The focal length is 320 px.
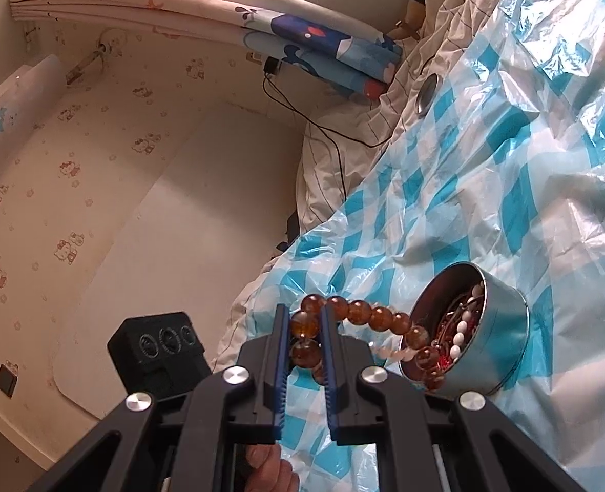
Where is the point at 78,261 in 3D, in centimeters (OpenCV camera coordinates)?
(-76.2, 5.8, 87.4)

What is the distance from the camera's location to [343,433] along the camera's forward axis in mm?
66

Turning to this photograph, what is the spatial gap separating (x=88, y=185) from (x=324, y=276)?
0.974 metres

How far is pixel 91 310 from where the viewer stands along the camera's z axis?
828mm

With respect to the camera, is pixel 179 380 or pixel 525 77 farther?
pixel 525 77

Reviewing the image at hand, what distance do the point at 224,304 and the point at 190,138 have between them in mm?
704

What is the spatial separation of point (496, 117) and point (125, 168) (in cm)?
120.9

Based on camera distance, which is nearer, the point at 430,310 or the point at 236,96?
the point at 430,310

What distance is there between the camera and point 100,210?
0.970 m

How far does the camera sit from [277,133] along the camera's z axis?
1.297 m

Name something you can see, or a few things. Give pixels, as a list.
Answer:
- amber bead bracelet (370, 318)

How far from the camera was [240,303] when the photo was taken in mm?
709

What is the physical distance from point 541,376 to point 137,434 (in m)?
0.181

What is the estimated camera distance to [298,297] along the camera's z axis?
630 millimetres

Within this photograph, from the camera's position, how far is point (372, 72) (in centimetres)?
75.6

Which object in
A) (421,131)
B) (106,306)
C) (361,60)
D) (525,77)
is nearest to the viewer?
(525,77)

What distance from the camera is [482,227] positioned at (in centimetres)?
26.6

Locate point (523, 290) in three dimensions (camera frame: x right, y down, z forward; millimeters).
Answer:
(157, 33, 182)
